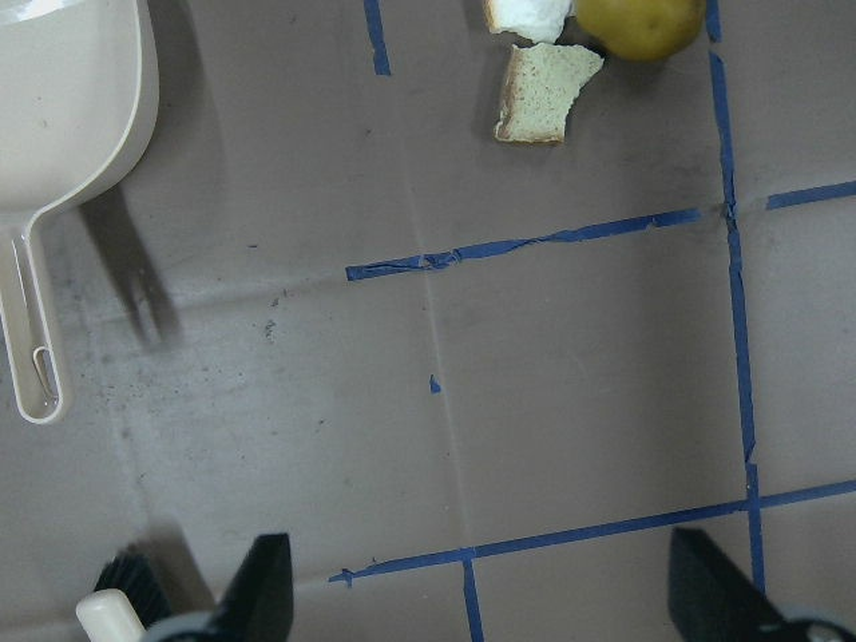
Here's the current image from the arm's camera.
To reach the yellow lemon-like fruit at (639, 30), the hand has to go right.
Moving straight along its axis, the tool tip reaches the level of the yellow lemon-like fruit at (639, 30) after 10.3in.
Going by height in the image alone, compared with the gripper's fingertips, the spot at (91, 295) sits higher.
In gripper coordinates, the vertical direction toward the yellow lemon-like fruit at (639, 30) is up.
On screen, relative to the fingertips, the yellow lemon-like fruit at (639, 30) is higher.
